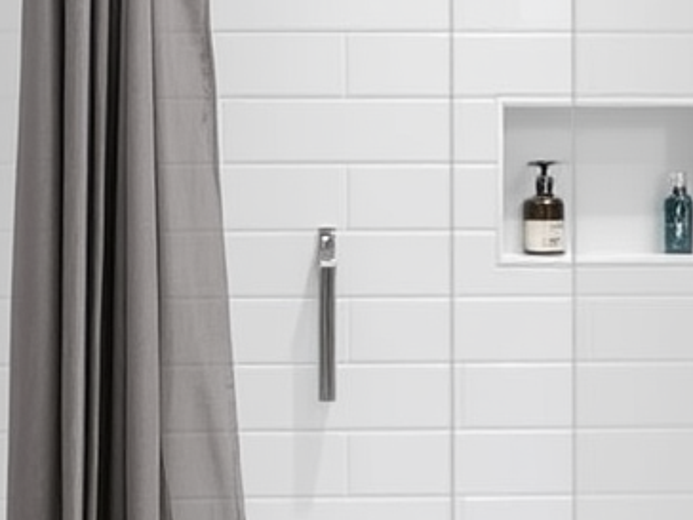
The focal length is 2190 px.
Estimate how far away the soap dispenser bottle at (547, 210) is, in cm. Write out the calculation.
Opposite edges: (544, 160), (544, 259)
Physical size ≈ 12.2 cm
Size in the image = 259 - 160 = 99 px
Distance from the camera = focal length · physical size / size in the image = 2190 · 12.2 / 99 = 269.9 cm
